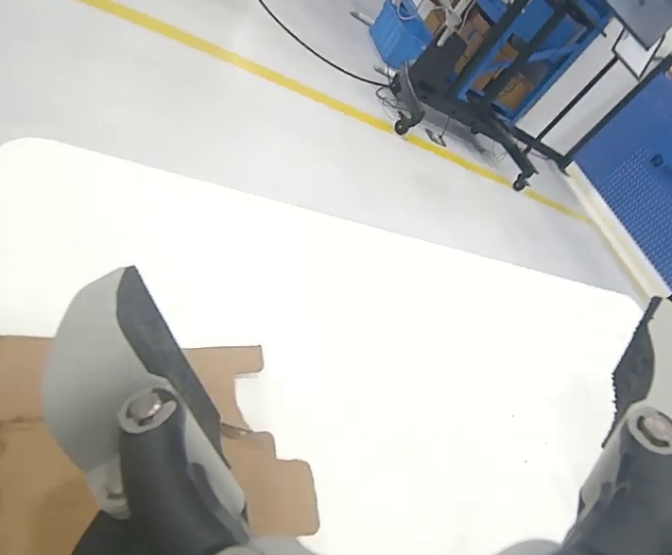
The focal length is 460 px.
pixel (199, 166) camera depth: 135 centimetres
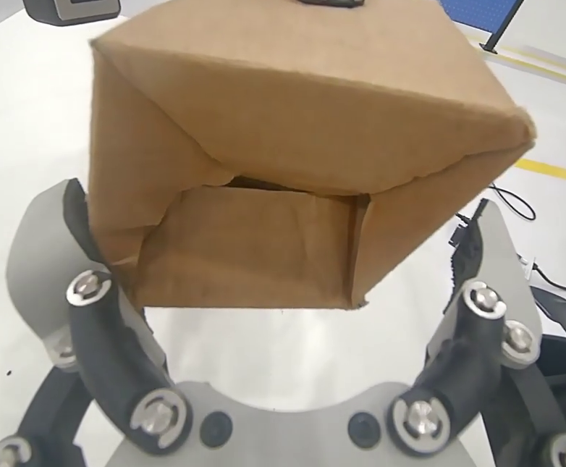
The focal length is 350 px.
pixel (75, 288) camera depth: 8 centimetres
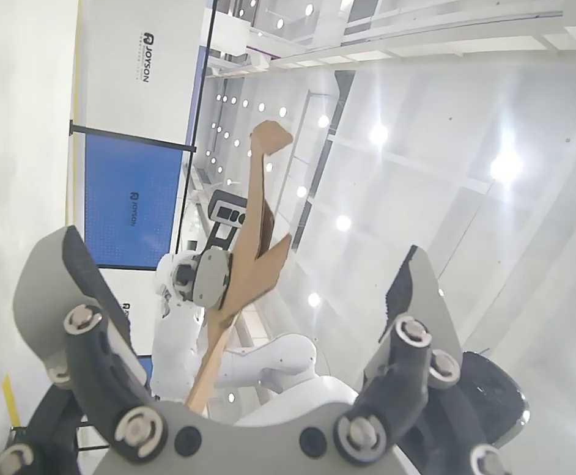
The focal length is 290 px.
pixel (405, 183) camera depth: 503 centimetres
